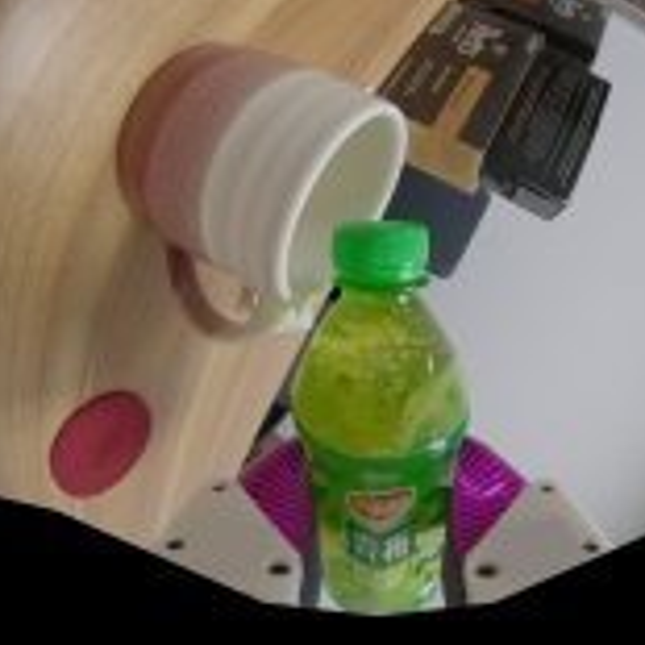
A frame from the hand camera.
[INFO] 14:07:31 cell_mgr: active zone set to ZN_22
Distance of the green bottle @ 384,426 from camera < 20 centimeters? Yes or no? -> Yes
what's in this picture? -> A gripper with purple ribbed pads holds a green drink bottle near a pink-and-white mug on a wooden surface, with a red disc and dark boxes nearby.
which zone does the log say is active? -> ZN_22
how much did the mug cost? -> Can't tell from the photo.
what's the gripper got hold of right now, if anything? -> It's holding a green plastic drink bottle.
